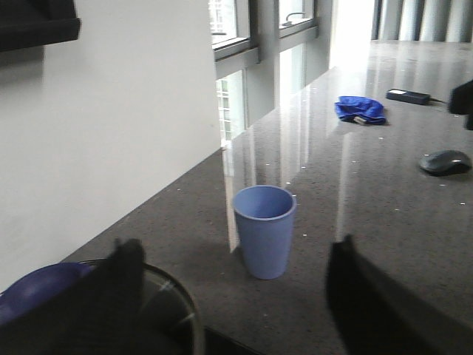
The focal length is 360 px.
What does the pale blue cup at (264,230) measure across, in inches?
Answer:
2.7
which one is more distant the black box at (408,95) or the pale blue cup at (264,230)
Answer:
black box
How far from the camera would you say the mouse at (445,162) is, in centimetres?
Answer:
71.1
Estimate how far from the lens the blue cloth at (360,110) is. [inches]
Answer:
39.9
